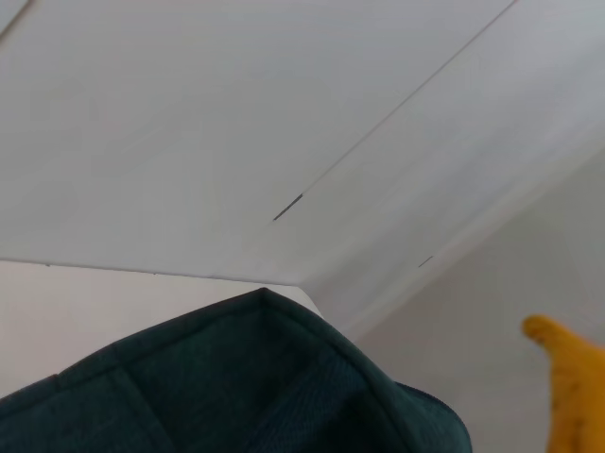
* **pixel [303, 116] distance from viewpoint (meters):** 0.496
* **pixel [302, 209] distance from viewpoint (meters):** 0.658
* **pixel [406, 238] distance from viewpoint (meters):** 1.050
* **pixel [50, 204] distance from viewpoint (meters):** 0.398
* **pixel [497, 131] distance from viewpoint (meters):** 0.849
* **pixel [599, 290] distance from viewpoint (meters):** 1.547
